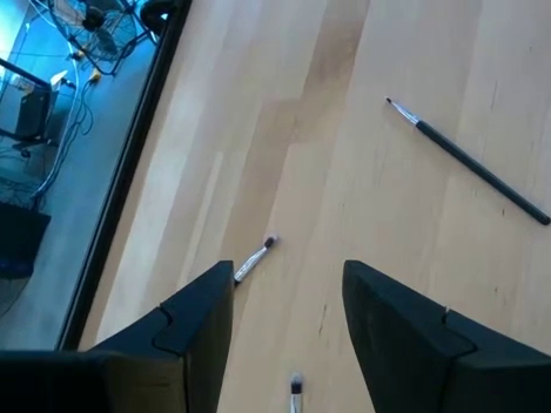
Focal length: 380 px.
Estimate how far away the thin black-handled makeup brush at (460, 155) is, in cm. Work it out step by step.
True size ≈ 14.1 cm
Opposite edges: (387, 99), (549, 223)
Apparent size = √((549 - 387)² + (223 - 99)²) = 204 px
Distance from the camera = focal length · true size / apparent size = 380 · 14.1 / 204 = 26.3 cm
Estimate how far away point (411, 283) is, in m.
0.25
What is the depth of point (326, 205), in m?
0.31
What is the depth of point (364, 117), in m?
0.31
